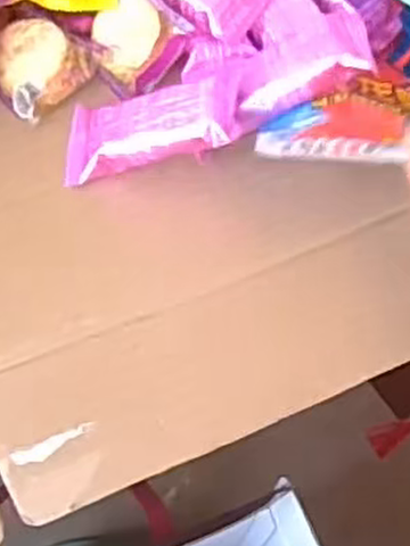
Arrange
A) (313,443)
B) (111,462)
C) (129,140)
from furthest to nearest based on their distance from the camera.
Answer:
(313,443) → (129,140) → (111,462)

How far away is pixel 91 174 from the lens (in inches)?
16.22

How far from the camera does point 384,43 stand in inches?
18.00

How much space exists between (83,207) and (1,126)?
0.208 feet

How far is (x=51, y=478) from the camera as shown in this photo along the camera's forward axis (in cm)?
35.1

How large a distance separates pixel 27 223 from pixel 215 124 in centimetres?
10.3

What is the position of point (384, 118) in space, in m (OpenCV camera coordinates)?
(0.085, -0.073, 0.412)

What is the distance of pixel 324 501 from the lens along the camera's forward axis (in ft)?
2.798

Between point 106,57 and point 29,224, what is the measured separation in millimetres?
96

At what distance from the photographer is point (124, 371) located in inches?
14.81

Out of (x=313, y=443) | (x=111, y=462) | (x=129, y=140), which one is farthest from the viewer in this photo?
(x=313, y=443)

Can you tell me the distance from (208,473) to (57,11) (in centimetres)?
54.3

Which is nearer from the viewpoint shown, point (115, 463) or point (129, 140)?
point (115, 463)

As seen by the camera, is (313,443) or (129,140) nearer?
(129,140)

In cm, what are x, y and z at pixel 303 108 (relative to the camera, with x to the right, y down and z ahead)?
(4.6, -7.7, 40.5)

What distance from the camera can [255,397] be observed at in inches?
14.88

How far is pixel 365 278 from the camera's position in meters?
0.403

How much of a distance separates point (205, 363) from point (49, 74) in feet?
0.530

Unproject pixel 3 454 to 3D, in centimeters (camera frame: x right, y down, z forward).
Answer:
(-8.5, 7.7, 35.3)

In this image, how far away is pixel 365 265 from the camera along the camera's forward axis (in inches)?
15.96

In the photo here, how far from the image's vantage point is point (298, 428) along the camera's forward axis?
34.57 inches

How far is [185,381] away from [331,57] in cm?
16.2

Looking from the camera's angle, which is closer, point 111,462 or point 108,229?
point 111,462
